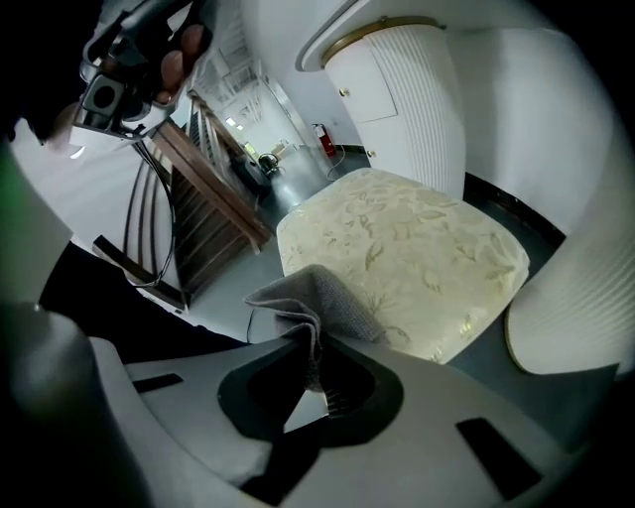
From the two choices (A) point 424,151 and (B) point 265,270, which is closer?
(A) point 424,151

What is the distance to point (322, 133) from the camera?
166.9 cm

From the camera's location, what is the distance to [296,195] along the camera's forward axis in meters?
1.52

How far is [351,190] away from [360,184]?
0.02m

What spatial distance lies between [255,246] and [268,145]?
3914mm

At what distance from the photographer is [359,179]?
252mm

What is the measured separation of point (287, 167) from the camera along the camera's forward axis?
2.65 metres

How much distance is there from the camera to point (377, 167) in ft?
1.61

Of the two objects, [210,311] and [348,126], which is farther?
[348,126]

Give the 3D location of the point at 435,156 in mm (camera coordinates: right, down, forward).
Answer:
(350, -293, 331)

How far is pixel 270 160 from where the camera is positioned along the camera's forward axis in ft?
10.31

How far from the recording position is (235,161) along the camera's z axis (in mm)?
1751

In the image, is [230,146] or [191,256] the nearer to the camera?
[191,256]

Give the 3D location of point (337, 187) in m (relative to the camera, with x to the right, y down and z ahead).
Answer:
(0.039, -0.131, 0.275)

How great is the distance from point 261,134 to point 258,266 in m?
4.22

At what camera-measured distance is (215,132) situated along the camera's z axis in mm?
1772

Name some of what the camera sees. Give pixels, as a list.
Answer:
- cloth [318,293]

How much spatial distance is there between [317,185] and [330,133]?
93.2 cm
